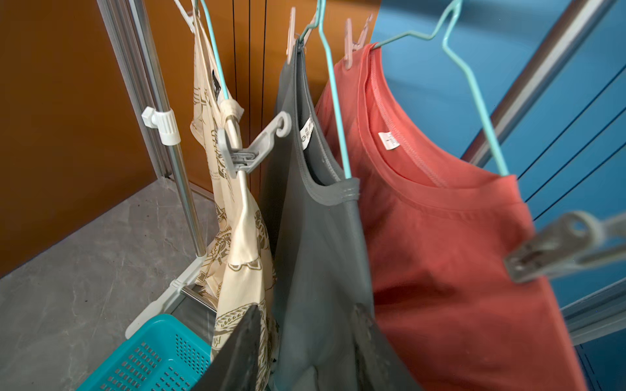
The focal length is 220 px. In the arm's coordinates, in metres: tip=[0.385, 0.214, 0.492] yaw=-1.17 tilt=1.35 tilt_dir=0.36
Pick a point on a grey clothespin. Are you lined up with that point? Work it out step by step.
Grey clothespin: pixel (249, 154)
Going straight down, the gripper lands: below the image
Gap right in the image ≈ -0.043 m
Gap up in the image ≈ 0.090 m
Image right, in the arm's axes = (cos(yaw), sin(yaw)) = (cos(-1.17), sin(-1.17)) = (0.390, -0.921)
Image up, in the arm's axes = (-sin(yaw), cos(yaw)) = (0.921, 0.390)
Move = gap right · image right + gap up · image up = -0.043 · (0.390, -0.921) + 0.090 · (0.921, 0.390) = (0.066, 0.075) m
Target = tip + move = (0.385, 0.214) + (0.066, 0.075) = (0.451, 0.289) m
Distance to move = √(0.066² + 0.075²) = 0.100 m
Lined up (within 0.02 m)? 0.100 ≥ 0.02, so no
